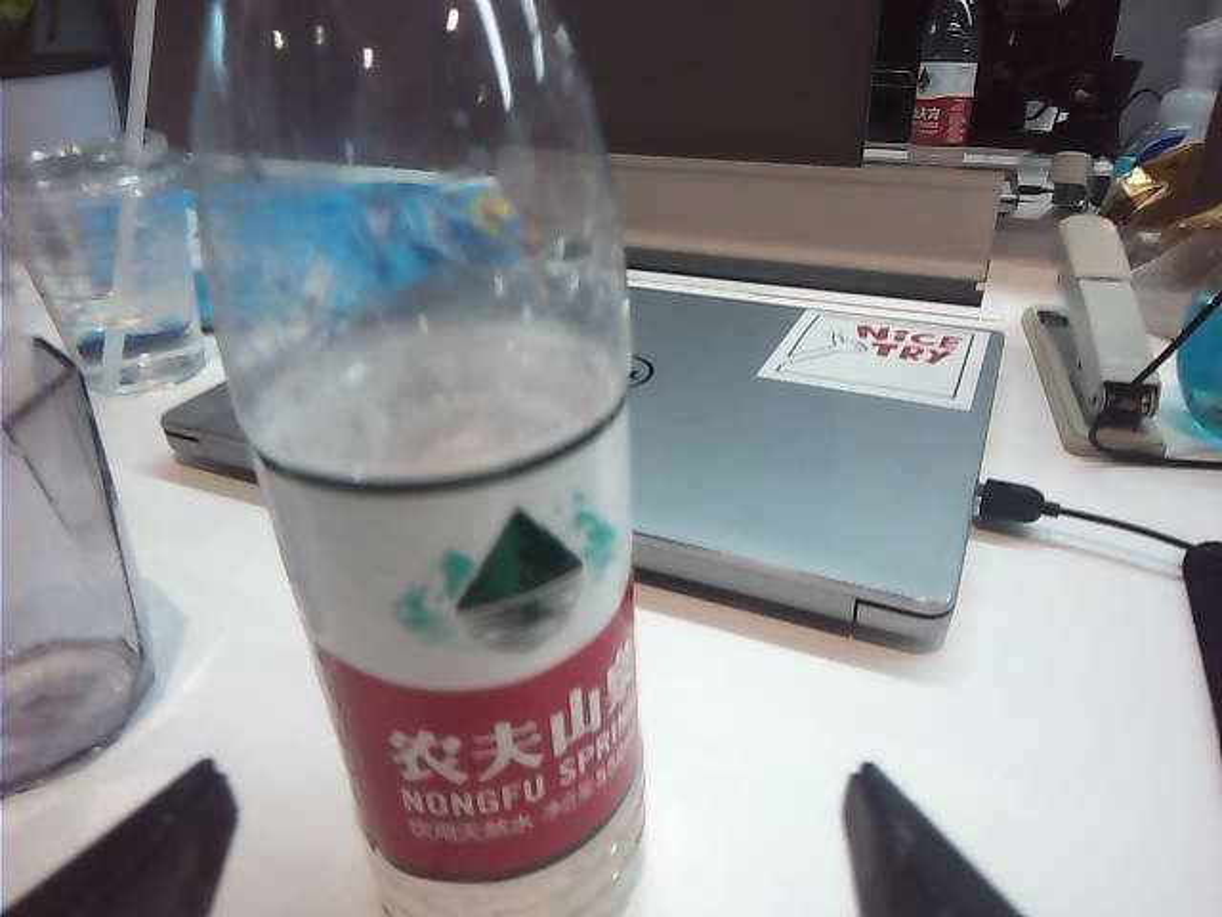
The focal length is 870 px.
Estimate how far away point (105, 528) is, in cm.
23.4
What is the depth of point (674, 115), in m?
0.655
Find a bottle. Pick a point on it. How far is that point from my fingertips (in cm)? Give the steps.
Where the fingertips would meet: at (540, 794), depth: about 9.6 cm
Bottle: at (413, 258), depth: about 11.4 cm
Ahead = object depth - fingertip depth = 11.4 - 9.6 = 1.8 cm
Right of the fingertips: about -1.8 cm
Down from the fingertips: about -6.3 cm
Total distance = sqrt(ahead^2 + right^2 + down^2) = sqrt(1.8^2 + (-1.8)^2 + (-6.3)^2) = 6.8 cm
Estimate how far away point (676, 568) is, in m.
0.286
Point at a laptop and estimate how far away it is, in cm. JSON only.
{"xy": [808, 440], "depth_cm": 33.6}
